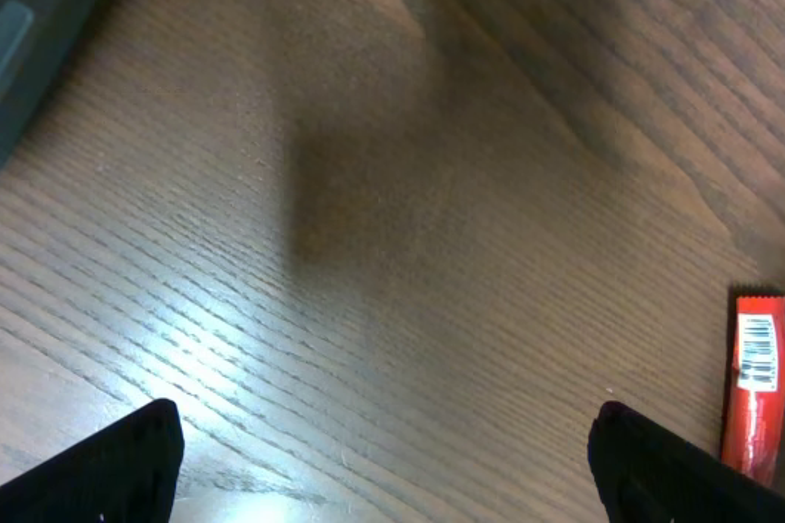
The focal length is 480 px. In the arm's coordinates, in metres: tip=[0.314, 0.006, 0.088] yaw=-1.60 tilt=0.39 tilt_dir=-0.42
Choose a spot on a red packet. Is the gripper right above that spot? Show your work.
Red packet: pixel (765, 337)
Where the gripper would land: (341, 316)
Offset right in the image: about 0.188 m
Offset up in the image: about -0.013 m
Image right, in the arm's axes = (cos(yaw), sin(yaw)) = (cos(-1.60), sin(-1.60)) = (-0.029, -1.000)
Image up, in the arm's axes = (-sin(yaw), cos(yaw)) = (1.000, -0.029)
Move = offset right * image right + offset up * image up = 0.188 * (-0.029, -1.000) + (-0.013) * (1.000, -0.029) = (-0.018, -0.188) m
Target = tip + move = (0.314, 0.006) + (-0.018, -0.188) = (0.296, -0.182) m
Length of the move = sqrt((-0.018)^2 + (-0.188)^2) = 0.189 m
Lined up (within 0.02 m)? 0.189 >= 0.02, so no
